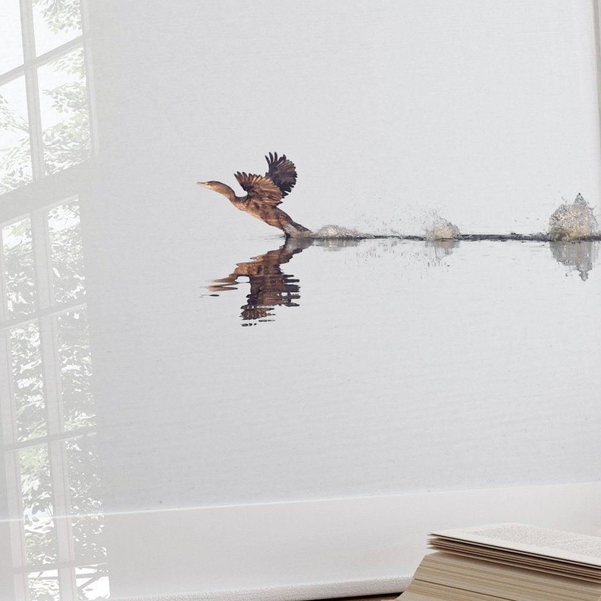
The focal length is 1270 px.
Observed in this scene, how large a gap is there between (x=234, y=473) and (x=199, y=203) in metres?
0.27

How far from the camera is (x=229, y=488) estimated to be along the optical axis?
4.17 ft

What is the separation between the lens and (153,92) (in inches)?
49.7

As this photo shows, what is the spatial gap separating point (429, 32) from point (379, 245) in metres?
0.24

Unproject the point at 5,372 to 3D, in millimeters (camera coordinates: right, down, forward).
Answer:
(-279, 68, 1203)

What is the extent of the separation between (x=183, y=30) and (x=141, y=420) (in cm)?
39

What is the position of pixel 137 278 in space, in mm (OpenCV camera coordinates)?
(-160, -21, 1251)

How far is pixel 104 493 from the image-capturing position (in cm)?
123

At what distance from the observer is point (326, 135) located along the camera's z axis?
4.34 ft

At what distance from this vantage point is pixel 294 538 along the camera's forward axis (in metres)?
1.29

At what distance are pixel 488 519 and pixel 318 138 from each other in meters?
0.44

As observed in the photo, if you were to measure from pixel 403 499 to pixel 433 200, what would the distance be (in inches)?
12.5

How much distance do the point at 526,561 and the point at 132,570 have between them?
0.37 m

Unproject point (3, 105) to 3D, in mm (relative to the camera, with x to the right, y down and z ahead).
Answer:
(-285, -187, 1210)

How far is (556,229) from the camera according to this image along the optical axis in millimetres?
1405

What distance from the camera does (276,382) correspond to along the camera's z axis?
1.29 m

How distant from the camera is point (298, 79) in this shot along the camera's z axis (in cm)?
131

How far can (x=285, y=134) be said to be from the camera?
1307 millimetres

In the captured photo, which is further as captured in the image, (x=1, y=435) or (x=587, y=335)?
(x=587, y=335)
